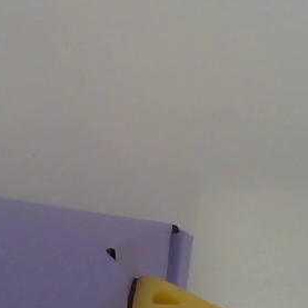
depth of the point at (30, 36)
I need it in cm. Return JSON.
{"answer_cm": 26.1}
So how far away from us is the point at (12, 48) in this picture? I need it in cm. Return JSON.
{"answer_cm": 25.8}
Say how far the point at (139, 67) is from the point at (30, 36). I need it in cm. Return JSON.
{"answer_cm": 7.1}
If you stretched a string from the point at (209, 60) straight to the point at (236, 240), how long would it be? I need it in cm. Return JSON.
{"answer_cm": 10.4}
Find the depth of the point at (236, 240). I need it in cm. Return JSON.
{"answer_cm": 22.9}
